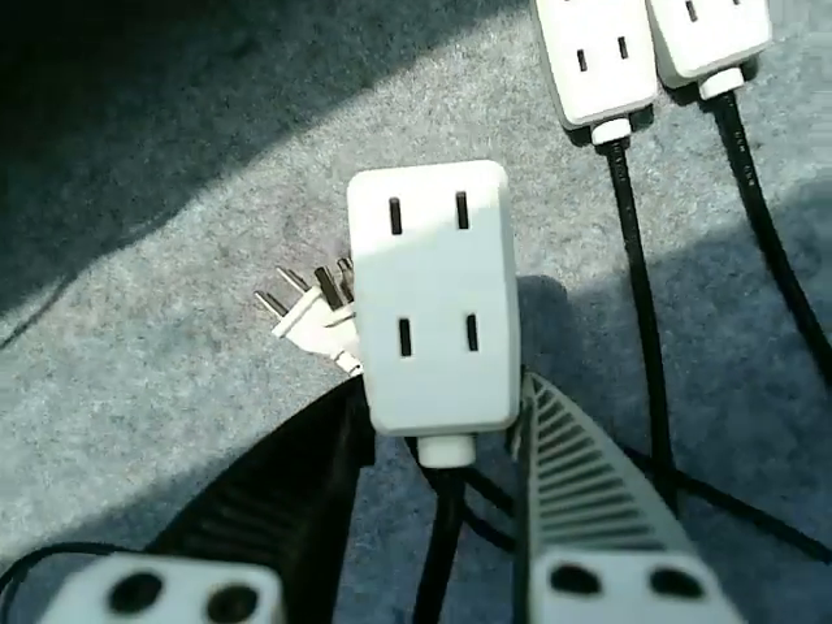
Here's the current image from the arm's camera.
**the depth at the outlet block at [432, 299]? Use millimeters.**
114

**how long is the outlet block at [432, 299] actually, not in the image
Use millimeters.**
54

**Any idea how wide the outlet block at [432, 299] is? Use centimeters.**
3

